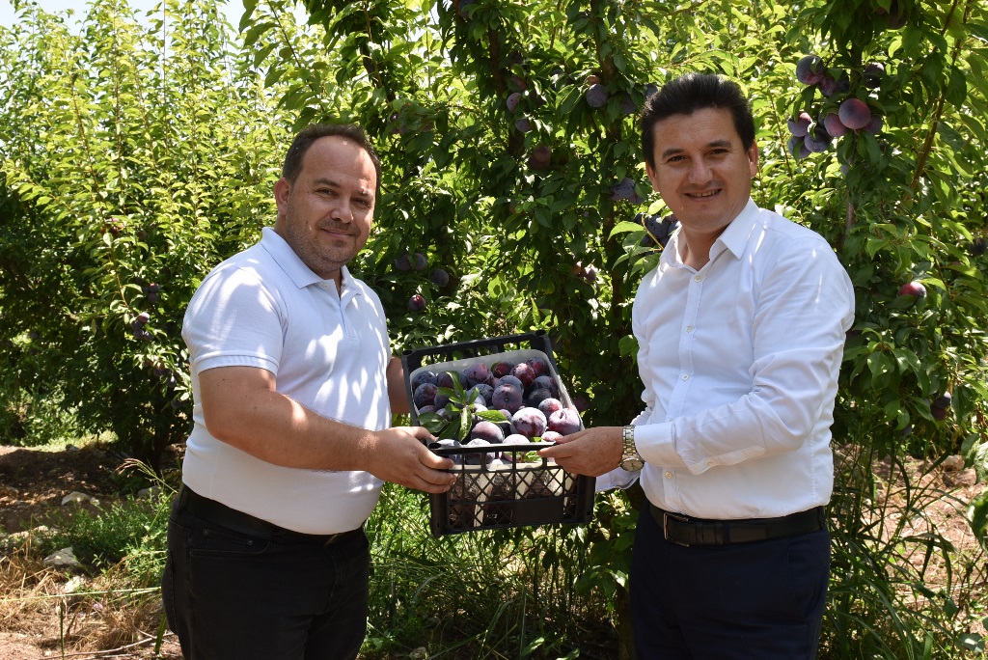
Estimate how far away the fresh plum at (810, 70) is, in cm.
198.0
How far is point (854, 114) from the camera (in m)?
1.899
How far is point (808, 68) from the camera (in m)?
1.951
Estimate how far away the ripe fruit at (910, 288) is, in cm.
190.0
